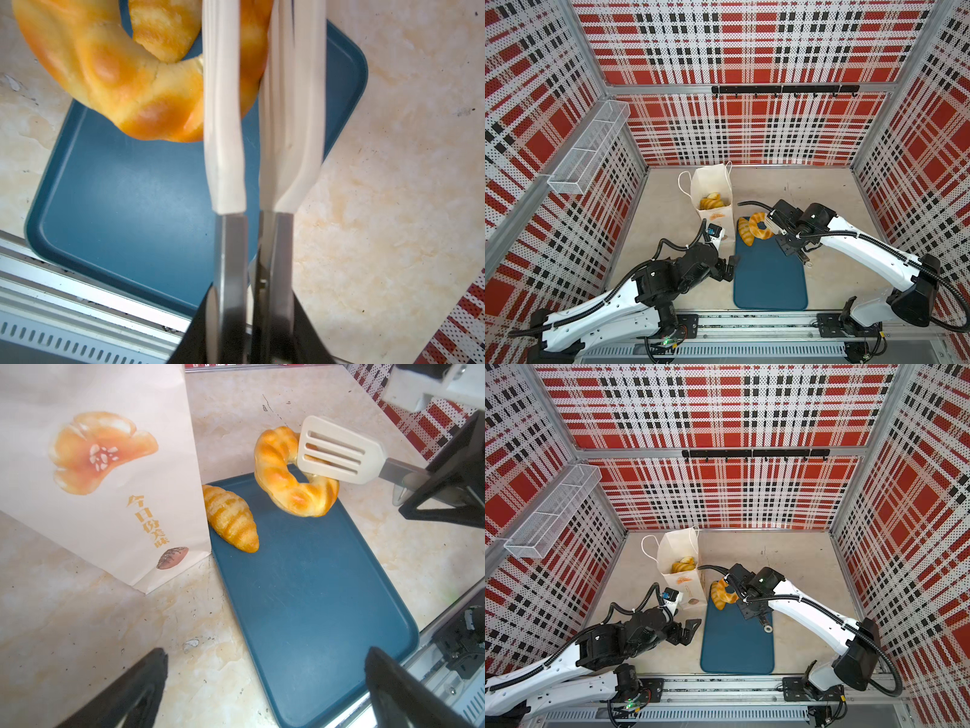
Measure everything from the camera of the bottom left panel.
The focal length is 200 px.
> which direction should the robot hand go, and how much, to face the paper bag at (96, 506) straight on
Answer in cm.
11.4 centimetres left, 4.7 centimetres up
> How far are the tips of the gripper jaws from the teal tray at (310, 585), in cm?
25.5 centimetres
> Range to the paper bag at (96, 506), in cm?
13.9 centimetres
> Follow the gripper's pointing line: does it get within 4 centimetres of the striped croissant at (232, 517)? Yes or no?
no
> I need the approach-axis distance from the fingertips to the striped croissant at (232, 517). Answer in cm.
23.3 centimetres
